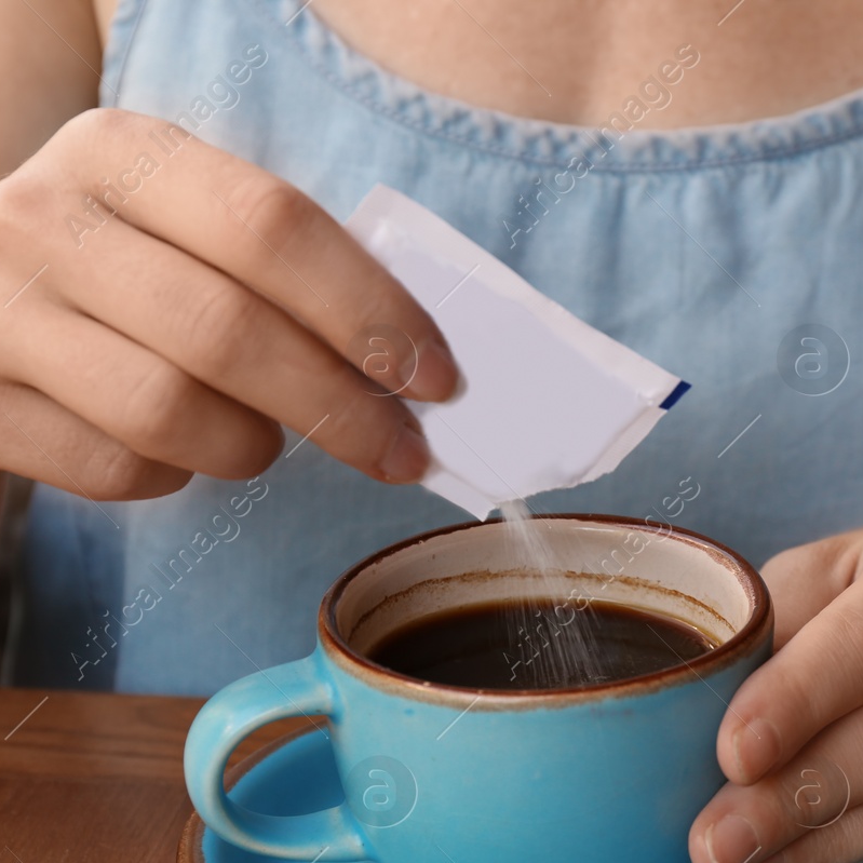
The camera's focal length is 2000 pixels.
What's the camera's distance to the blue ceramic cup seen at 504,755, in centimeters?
36.4 cm, roughly.

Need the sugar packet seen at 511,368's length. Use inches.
Around 2.9 in, longest side.

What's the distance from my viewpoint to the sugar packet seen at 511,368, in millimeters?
Around 412 mm.

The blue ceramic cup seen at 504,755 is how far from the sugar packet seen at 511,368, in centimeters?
approx 8.9 cm

